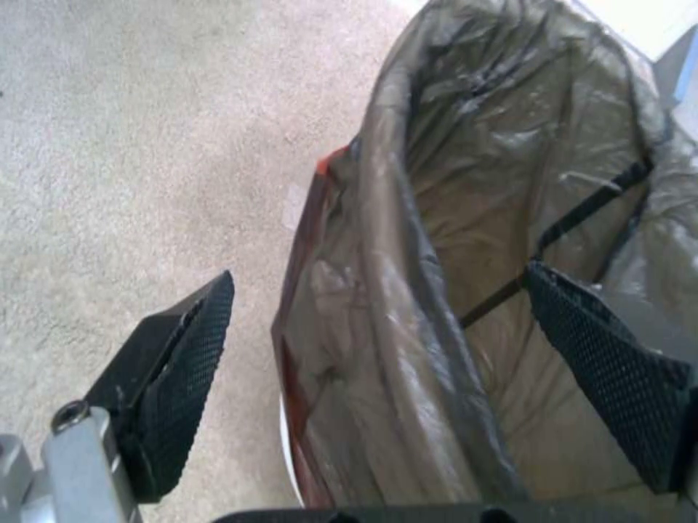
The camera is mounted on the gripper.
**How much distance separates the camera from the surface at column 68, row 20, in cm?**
Maybe 37.7 cm.

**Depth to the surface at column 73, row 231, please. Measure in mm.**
Roughly 314 mm from the viewpoint.

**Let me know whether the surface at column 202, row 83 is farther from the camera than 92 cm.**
no

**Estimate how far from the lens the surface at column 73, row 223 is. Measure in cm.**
The camera is 31.6 cm from the surface at column 73, row 223.

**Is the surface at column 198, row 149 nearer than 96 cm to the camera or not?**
yes

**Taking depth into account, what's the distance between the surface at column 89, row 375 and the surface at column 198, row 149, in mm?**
~198 mm

